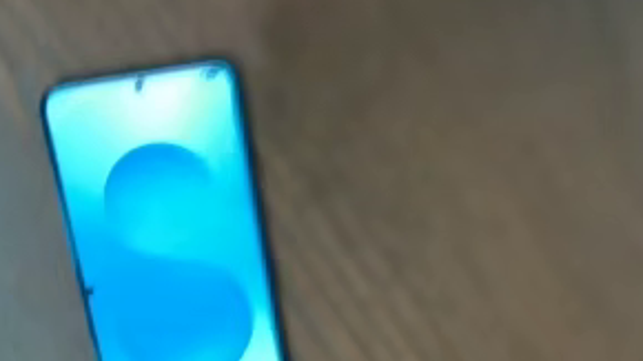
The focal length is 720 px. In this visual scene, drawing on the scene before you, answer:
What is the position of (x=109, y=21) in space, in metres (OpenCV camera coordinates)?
(-0.081, -0.061, 0.278)

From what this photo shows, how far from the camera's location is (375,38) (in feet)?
1.019

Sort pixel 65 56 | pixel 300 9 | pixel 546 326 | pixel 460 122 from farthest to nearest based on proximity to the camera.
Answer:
pixel 546 326
pixel 460 122
pixel 300 9
pixel 65 56

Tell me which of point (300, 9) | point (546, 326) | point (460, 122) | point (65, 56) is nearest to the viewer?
point (65, 56)

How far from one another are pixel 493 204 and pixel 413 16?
0.093m

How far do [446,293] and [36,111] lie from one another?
0.638ft

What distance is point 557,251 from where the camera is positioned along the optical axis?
1.148 ft

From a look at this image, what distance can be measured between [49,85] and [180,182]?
0.201 feet

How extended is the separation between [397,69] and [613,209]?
13.3 centimetres

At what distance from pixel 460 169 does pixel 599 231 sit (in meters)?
0.084

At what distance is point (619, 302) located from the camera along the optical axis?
0.365 m

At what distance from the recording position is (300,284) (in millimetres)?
313

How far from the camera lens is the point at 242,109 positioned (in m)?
0.294

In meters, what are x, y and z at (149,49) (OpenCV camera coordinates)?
(-0.067, -0.051, 0.283)

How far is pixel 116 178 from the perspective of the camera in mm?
279

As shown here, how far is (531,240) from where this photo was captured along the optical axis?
345 mm

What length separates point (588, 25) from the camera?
1.117 feet

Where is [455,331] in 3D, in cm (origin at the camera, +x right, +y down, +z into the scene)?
(6.3, 7.2, 33.8)

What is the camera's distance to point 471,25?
0.323 meters

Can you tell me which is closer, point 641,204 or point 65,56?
point 65,56

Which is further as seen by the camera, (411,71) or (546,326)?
(546,326)

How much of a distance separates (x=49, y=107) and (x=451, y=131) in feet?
0.555

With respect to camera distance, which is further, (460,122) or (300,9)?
(460,122)
